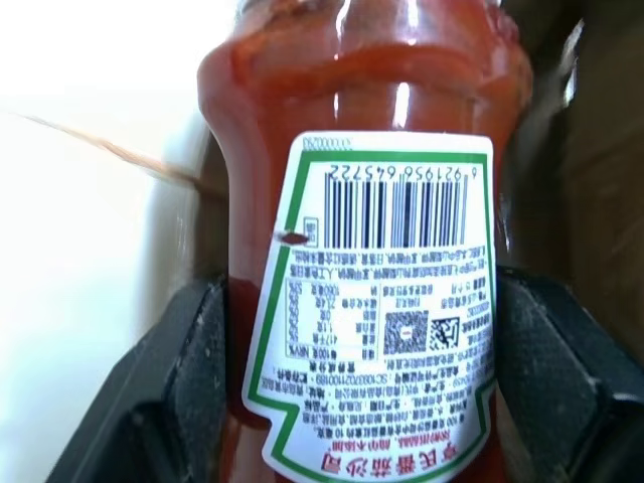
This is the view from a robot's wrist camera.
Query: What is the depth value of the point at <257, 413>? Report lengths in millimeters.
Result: 74
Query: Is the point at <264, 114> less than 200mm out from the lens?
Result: yes
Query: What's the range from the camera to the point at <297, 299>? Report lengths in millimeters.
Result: 68
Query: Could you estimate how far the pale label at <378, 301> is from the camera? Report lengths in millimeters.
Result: 67
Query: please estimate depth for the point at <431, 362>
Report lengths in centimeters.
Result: 7.0
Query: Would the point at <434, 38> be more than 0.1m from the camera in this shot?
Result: no
